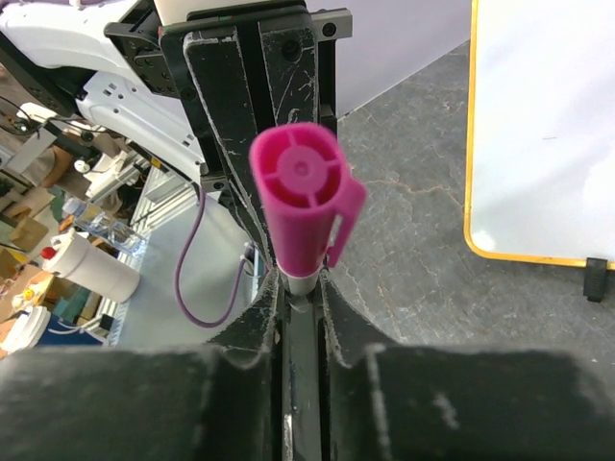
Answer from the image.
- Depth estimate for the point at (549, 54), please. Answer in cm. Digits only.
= 31.7
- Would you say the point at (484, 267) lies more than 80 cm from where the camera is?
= no
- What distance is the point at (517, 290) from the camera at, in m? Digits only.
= 0.344
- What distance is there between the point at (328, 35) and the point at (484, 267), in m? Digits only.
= 0.300
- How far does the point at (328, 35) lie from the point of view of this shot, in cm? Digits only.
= 16.0
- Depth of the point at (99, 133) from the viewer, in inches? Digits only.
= 53.4
